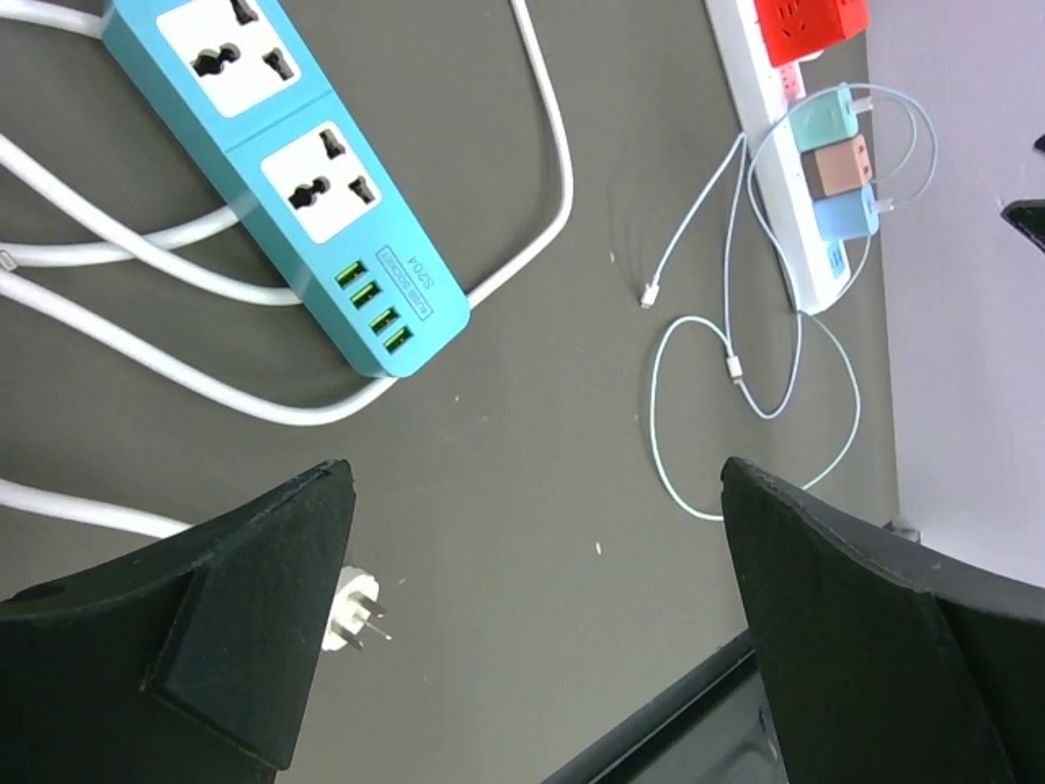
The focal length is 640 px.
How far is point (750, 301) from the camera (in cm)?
53.7
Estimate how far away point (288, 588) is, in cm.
11.3
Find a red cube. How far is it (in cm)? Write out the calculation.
Pixel: (800, 28)
Opposite edges: (763, 33), (858, 33)
Size in pixels = 858 − 763 = 95 px
True size ≈ 6.9 cm
Depth = focal length × true size ÷ size in pixels = 640 × 6.9 ÷ 95 = 46.5 cm
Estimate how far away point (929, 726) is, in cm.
7.0
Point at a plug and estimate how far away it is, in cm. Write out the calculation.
Pixel: (353, 611)
Opposite edges: (354, 648), (373, 577)
Size in pixels = √((373 − 354)² + (648 − 577)²) = 73 px
True size ≈ 2.8 cm
Depth = focal length × true size ÷ size in pixels = 640 × 2.8 ÷ 73 = 24.5 cm
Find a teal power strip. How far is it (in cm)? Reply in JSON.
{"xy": [222, 69], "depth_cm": 21.0}
